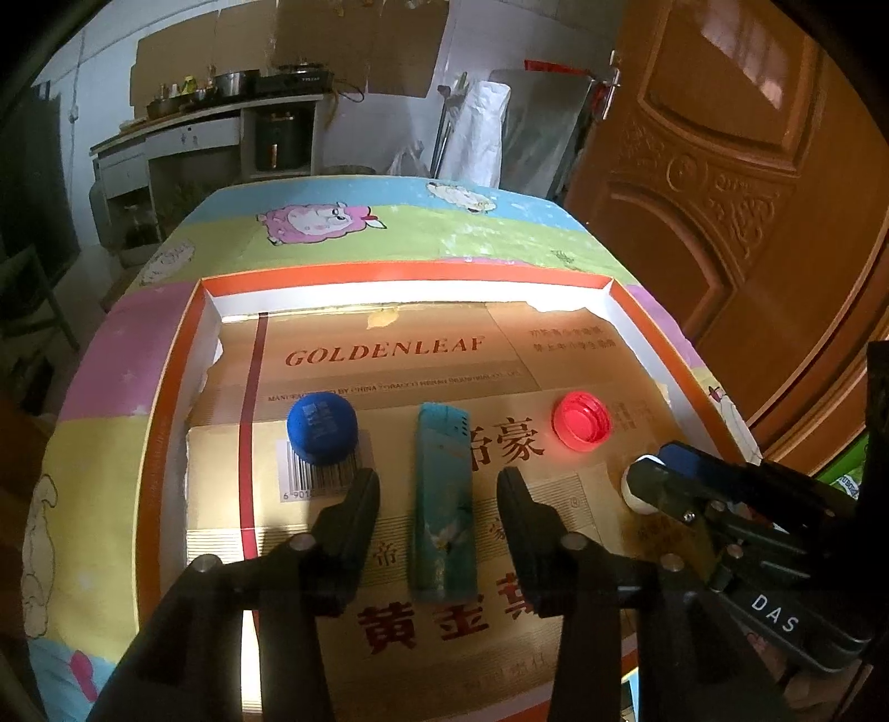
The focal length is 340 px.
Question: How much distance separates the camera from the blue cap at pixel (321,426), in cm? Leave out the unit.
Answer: 12.7

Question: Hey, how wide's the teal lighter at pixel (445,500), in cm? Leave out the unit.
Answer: 2.2

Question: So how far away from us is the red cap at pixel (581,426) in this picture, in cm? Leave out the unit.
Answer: 16.5

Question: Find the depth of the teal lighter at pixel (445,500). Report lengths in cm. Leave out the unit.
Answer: 12.2

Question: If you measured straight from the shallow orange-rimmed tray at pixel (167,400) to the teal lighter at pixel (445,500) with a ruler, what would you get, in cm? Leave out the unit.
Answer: 12.6

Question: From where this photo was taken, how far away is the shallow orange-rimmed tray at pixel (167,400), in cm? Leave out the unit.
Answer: 11.4

